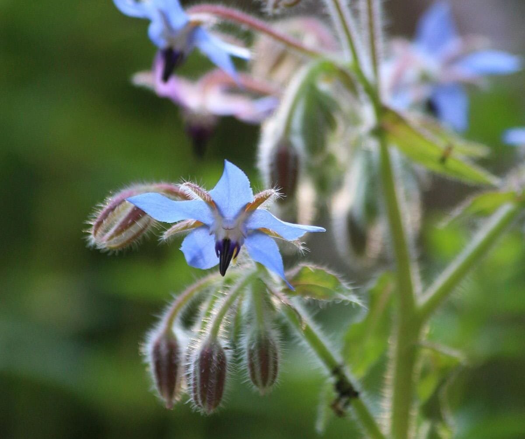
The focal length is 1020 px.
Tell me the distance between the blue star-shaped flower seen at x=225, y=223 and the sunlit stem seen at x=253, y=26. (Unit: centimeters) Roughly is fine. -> Somewhere around 4 cm.
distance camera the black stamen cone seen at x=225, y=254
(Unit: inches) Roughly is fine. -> Maybe 5 in.
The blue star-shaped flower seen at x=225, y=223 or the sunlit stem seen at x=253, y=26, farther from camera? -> The sunlit stem is further.
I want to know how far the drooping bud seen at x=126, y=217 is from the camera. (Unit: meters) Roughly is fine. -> The camera is 0.13 m from the drooping bud seen at x=126, y=217.
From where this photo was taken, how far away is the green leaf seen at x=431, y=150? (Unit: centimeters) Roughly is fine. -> Roughly 16 cm.
